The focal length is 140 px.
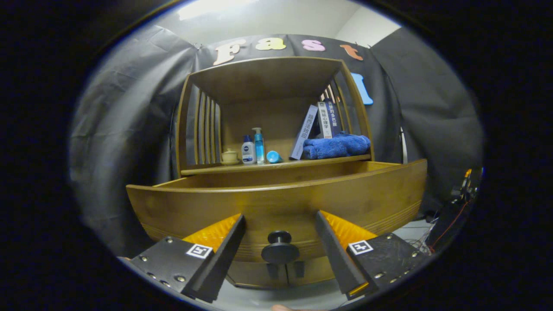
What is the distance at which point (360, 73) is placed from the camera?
2.343 feet

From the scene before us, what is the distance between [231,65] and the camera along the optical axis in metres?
0.380

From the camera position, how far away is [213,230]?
102 mm

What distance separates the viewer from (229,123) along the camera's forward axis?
0.681 m

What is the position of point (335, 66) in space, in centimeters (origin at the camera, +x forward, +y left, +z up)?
(39.8, -21.4, 42.2)

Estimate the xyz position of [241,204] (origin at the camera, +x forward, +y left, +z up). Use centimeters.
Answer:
(15.7, 4.6, -6.0)

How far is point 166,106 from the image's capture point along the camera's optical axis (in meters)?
0.601

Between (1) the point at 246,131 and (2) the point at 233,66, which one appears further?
(1) the point at 246,131

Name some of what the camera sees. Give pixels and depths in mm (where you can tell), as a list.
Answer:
- countertop [276, 165]
- small lidded cup [229, 156]: 569 mm
- wooden drawer [276, 201]: 158 mm
- blue pump bottle [259, 146]: 613 mm
- folded blue towel [336, 146]: 343 mm

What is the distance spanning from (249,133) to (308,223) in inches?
24.06

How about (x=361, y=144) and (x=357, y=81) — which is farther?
(x=357, y=81)

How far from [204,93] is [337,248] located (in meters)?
0.710

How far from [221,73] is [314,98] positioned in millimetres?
491

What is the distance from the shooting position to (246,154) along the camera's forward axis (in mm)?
595

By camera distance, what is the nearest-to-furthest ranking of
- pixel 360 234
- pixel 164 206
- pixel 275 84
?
1. pixel 360 234
2. pixel 164 206
3. pixel 275 84

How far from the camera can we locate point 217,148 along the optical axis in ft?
2.140

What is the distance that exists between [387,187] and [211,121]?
0.692 m

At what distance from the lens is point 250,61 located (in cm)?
37.7
